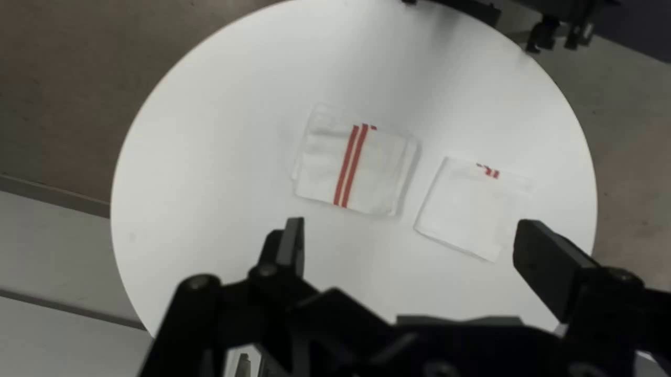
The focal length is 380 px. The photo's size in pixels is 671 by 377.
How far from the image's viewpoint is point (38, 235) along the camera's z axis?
130.3cm

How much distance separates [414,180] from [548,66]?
3.457 feet

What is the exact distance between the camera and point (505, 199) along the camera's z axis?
0.69 m

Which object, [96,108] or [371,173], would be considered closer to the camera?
[371,173]

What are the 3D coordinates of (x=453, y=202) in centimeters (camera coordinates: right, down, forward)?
(21.1, 2.2, 69.7)

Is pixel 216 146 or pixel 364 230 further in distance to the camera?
pixel 364 230

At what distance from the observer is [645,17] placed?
0.53 meters

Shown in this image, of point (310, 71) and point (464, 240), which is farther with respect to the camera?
point (464, 240)

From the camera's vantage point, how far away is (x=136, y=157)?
65.0 centimetres

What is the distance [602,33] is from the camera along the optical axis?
54.2 centimetres

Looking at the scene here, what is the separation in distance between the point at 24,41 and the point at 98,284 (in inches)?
37.17

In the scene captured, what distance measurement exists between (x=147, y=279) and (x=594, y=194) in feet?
2.81

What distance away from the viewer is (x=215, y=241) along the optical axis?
0.72 meters

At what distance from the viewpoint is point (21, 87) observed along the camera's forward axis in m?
1.45

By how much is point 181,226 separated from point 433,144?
1.568ft

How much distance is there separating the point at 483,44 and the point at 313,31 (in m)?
0.27

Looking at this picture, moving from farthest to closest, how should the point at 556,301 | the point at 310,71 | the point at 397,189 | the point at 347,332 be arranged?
the point at 397,189 > the point at 310,71 > the point at 556,301 > the point at 347,332

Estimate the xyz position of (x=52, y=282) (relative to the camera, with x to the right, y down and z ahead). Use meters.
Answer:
(-0.836, 0.272, 1.132)

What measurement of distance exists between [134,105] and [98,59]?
0.19 metres

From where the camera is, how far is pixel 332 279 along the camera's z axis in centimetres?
75.8

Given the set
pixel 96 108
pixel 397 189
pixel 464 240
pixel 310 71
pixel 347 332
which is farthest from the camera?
pixel 96 108

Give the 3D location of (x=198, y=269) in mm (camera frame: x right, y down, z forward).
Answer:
(-266, 154, 742)

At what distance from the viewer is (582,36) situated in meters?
0.49
